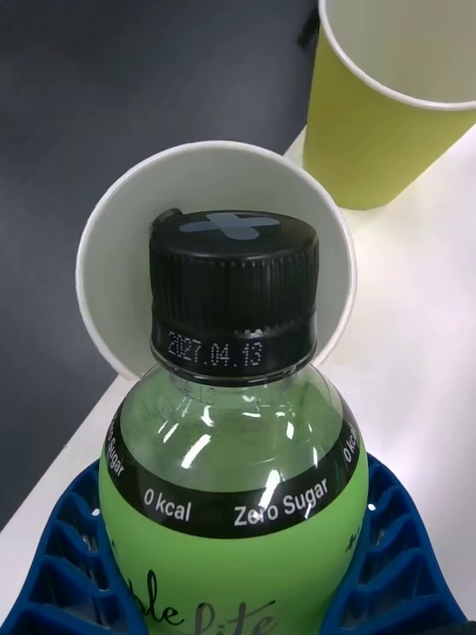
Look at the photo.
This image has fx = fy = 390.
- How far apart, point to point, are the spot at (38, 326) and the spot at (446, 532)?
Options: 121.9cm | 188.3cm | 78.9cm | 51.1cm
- 121.9cm
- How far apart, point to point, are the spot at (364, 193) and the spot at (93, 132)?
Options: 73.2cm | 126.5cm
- 126.5cm
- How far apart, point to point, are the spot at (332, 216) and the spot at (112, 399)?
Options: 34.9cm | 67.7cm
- 34.9cm
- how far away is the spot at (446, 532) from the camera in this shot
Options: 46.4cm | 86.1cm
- 46.4cm
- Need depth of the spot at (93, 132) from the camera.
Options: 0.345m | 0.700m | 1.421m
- 1.421m
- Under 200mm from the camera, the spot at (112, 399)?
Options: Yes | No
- No
